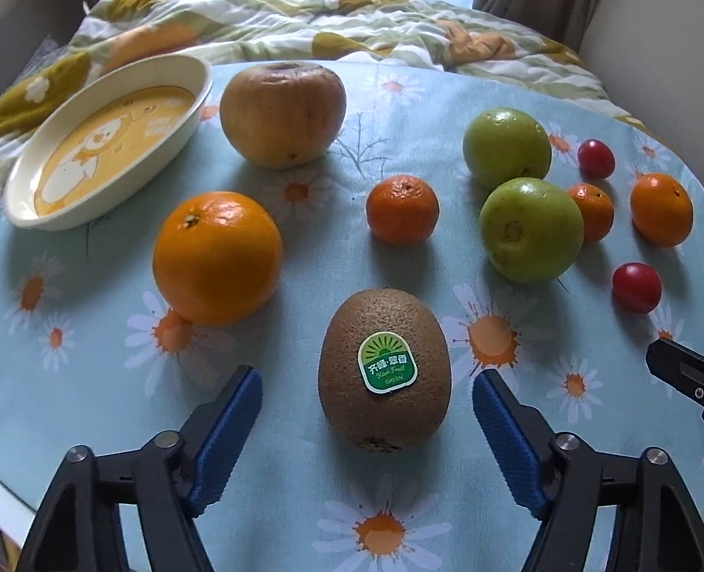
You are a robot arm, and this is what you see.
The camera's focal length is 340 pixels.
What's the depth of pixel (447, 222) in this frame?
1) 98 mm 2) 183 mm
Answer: 2
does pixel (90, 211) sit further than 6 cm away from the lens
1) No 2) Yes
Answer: 2
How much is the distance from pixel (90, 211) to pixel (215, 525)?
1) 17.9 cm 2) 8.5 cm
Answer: 1
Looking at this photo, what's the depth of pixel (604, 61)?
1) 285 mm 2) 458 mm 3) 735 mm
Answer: 3
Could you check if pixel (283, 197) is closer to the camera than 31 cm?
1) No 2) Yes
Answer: 2
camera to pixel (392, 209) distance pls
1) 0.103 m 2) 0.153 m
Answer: 2
